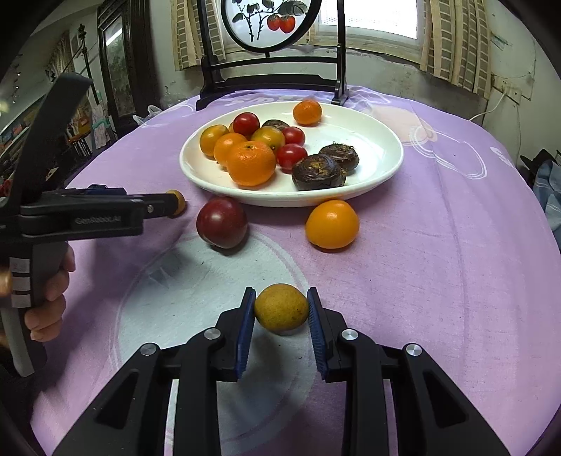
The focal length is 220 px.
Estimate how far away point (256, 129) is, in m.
0.215
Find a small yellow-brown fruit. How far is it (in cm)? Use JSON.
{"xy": [281, 309], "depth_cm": 10.3}
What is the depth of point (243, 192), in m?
0.149
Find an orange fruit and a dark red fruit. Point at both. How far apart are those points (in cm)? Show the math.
Orange fruit: at (331, 224), depth ≈ 14.2 cm
Dark red fruit: at (221, 221), depth ≈ 14.4 cm
Difference in the image plane ≈ 7.4 cm
Depth difference = 14.4 − 14.2 = 0.2 cm
Straight-line distance = √(difference in the image plane² + depth difference²) = √(7.4² + 0.2²) = 7.4 cm
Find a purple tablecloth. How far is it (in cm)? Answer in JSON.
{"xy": [438, 245], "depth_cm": 15.1}
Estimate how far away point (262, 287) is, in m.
0.144
